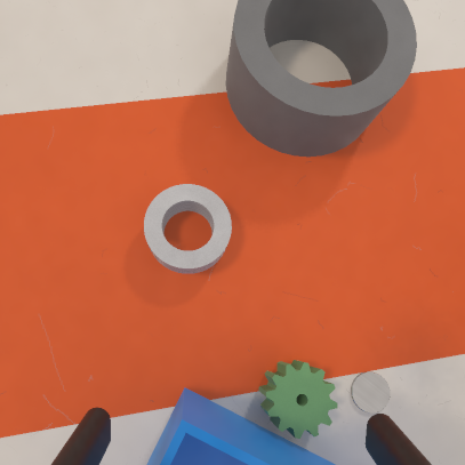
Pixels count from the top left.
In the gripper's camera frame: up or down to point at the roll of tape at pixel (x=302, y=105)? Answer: up
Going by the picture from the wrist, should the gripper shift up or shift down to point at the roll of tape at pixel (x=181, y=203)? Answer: up
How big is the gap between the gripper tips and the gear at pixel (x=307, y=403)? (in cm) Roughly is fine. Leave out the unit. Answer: 7
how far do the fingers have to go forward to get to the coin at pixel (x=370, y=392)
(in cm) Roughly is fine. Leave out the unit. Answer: 8
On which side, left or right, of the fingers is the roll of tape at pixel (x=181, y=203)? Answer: left
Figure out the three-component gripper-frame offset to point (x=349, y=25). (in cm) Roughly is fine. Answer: 8 to the right, 22 up, 13 forward
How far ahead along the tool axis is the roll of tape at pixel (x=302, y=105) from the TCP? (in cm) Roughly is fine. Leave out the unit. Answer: 8
